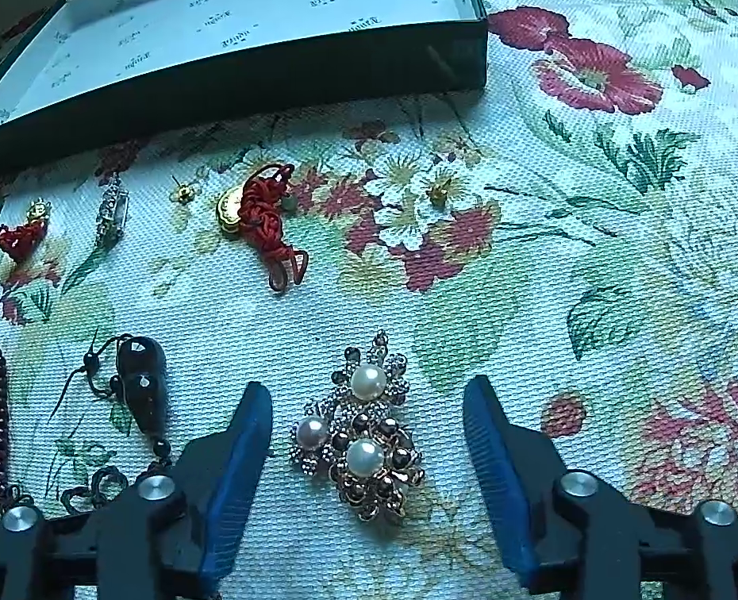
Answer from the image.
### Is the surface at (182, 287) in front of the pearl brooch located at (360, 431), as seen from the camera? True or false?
false

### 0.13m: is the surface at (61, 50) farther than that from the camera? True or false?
true

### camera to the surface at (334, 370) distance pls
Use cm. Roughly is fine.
14cm

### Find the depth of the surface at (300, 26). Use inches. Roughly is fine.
10in

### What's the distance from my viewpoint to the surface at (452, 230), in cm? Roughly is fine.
16cm

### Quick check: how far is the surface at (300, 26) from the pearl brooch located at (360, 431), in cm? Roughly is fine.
23cm

